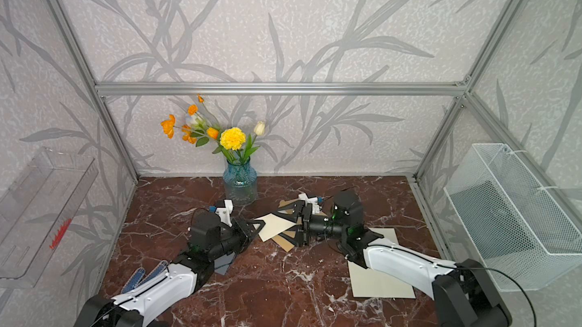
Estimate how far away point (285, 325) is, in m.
0.853
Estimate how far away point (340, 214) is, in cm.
68.3
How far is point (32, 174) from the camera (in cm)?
72.6
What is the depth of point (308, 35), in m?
0.863
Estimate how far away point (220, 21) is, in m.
0.833
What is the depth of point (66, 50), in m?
0.847
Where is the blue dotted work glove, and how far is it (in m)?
(139, 273), 0.950 m
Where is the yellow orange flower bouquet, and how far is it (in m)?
(232, 142), 0.892 m
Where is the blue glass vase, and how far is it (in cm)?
(240, 181), 105.4 cm
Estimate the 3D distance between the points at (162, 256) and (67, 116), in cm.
50.7
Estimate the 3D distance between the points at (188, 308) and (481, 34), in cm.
116.2
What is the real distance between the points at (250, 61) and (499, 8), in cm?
69.1
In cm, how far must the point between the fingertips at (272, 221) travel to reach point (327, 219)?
14.4
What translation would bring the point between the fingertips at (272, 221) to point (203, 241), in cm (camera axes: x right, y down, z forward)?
-15.4, 3.3, -14.3
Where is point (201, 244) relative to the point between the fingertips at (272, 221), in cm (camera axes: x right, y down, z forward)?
-16.0, 4.2, -13.5
